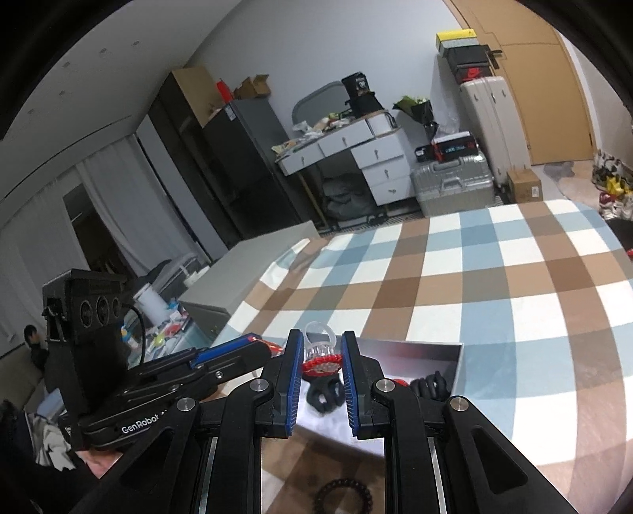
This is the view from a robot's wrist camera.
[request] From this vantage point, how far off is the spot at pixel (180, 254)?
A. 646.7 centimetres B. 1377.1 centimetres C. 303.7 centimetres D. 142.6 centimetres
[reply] C
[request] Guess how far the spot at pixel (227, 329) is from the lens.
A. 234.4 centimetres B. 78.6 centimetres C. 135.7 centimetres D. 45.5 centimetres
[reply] D
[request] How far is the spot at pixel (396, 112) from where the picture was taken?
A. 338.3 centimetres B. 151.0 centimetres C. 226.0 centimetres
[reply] B
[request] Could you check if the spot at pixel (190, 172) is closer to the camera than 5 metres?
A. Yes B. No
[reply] A
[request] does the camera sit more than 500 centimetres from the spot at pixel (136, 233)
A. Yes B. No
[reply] B
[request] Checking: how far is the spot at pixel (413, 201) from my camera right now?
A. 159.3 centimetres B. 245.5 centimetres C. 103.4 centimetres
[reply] A
